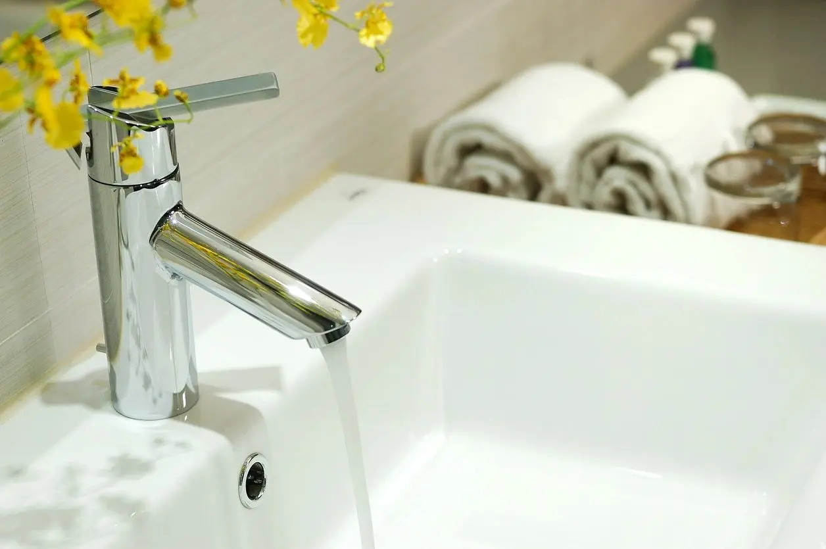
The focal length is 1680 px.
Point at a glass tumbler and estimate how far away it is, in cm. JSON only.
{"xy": [758, 191], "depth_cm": 125.6}
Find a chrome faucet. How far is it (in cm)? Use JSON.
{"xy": [177, 257], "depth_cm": 95.8}
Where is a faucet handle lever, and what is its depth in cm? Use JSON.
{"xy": [214, 96], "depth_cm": 92.0}
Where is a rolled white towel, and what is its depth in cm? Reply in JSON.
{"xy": [519, 132], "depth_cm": 130.1}
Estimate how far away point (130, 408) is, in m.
1.000
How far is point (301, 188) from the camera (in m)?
1.246
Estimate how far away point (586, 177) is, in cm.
129.6
